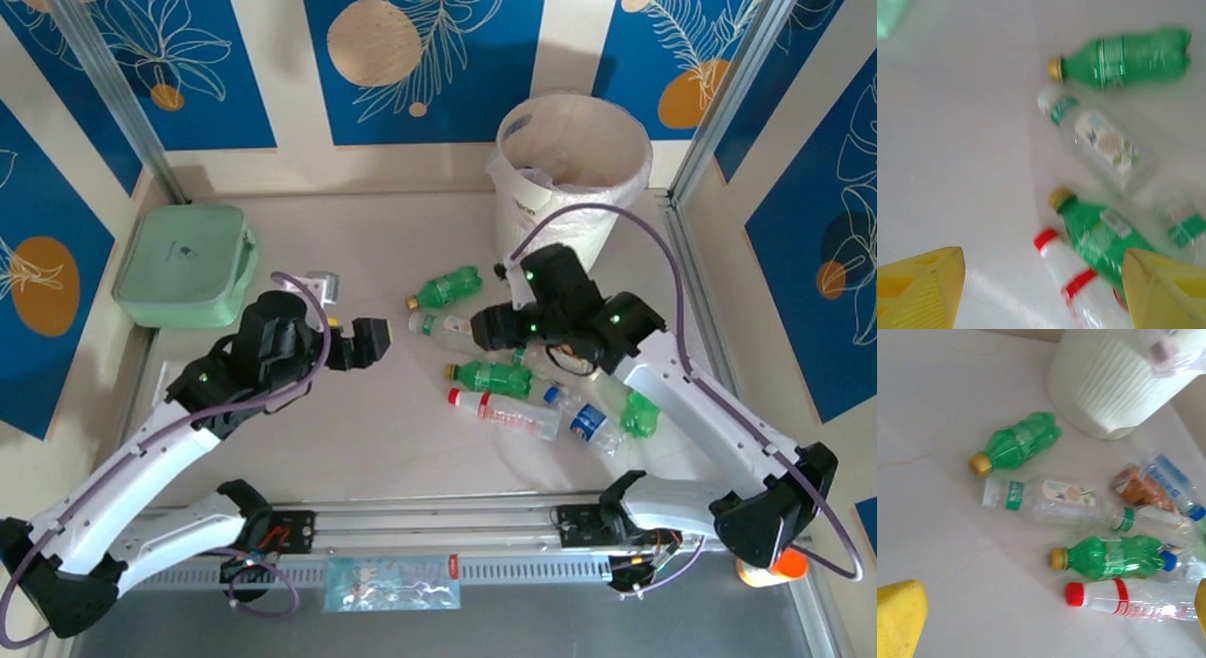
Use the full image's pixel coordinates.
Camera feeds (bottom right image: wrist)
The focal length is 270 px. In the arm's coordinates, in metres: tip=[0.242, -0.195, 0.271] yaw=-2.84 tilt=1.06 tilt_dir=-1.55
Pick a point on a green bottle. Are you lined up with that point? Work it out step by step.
Green bottle: pixel (1111, 556)
Spot straight below the gripper: (958, 634)
Error right in the image ≈ 0.169 m
Error up in the image ≈ 0.093 m
Image right, in the arm's axes = (cos(yaw), sin(yaw)) = (cos(-2.84), sin(-2.84)) = (-0.955, -0.297)
Image up, in the arm's axes = (-sin(yaw), cos(yaw)) = (0.297, -0.955)
Move = error right * image right + error up * image up = 0.169 * (-0.955, -0.297) + 0.093 * (0.297, -0.955) = (-0.134, -0.139) m
Goal = tip + move = (0.242, -0.195) + (-0.134, -0.139) = (0.108, -0.334) m
Distance to move = sqrt((-0.134)^2 + (-0.139)^2) = 0.193 m
Lined up (within 0.02 m)? 0.193 >= 0.02, so no
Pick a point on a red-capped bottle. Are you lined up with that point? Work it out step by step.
Red-capped bottle: pixel (1131, 598)
Spot straight below the gripper: (958, 634)
Error right in the image ≈ 0.203 m
Error up in the image ≈ 0.045 m
Image right, in the arm's axes = (cos(yaw), sin(yaw)) = (cos(-2.84), sin(-2.84)) = (-0.955, -0.297)
Image up, in the arm's axes = (-sin(yaw), cos(yaw)) = (0.297, -0.955)
Move = error right * image right + error up * image up = 0.203 * (-0.955, -0.297) + 0.045 * (0.297, -0.955) = (-0.181, -0.103) m
Goal = tip + move = (0.242, -0.195) + (-0.181, -0.103) = (0.061, -0.298) m
Distance to move = sqrt((-0.181)^2 + (-0.103)^2) = 0.208 m
Lined up (within 0.02 m)? 0.208 >= 0.02, so no
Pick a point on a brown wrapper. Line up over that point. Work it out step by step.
Brown wrapper: pixel (1141, 483)
Spot straight below the gripper: (958, 634)
Error right in the image ≈ 0.242 m
Error up in the image ≈ 0.223 m
Image right, in the arm's axes = (cos(yaw), sin(yaw)) = (cos(-2.84), sin(-2.84)) = (-0.955, -0.297)
Image up, in the arm's axes = (-sin(yaw), cos(yaw)) = (0.297, -0.955)
Move = error right * image right + error up * image up = 0.242 * (-0.955, -0.297) + 0.223 * (0.297, -0.955) = (-0.165, -0.285) m
Goal = tip + move = (0.242, -0.195) + (-0.165, -0.285) = (0.077, -0.480) m
Distance to move = sqrt((-0.165)^2 + (-0.285)^2) = 0.329 m
Already lined up (within 0.02 m)? 0.329 >= 0.02, so no
